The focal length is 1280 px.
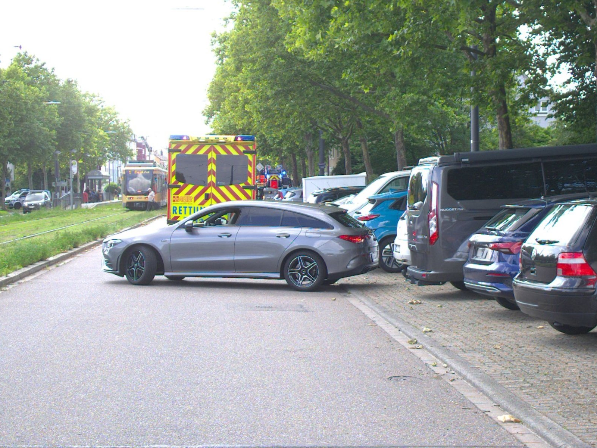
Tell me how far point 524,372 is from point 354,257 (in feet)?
31.3

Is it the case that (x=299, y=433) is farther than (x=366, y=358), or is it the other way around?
(x=366, y=358)

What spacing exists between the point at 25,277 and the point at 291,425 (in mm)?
13701

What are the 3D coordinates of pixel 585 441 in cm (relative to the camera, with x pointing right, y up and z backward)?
(179, -135, -797)

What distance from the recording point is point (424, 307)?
56.1 feet

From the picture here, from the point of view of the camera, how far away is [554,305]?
11979mm

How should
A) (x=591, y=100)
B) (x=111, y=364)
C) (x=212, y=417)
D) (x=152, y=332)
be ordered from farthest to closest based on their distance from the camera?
(x=591, y=100) → (x=152, y=332) → (x=111, y=364) → (x=212, y=417)

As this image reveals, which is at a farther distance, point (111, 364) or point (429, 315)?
point (429, 315)

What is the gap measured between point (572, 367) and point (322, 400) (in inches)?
103

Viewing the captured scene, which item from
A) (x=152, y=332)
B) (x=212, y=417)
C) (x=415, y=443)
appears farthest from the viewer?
(x=152, y=332)

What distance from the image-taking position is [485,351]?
40.1ft

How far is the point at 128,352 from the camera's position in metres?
12.2

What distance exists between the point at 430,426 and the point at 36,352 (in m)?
5.04

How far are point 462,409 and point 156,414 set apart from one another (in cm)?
221

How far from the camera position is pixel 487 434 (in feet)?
27.4

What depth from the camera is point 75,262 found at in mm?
26771

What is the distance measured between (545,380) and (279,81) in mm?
52474

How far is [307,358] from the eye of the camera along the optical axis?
39.3ft

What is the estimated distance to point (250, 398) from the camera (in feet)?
32.0

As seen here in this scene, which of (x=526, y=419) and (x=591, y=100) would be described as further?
(x=591, y=100)

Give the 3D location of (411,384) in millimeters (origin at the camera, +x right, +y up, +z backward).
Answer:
(941, -1324, -10627)

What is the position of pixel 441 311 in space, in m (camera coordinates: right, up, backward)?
(1.86, -1.13, -16.54)

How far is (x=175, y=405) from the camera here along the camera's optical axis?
925 centimetres
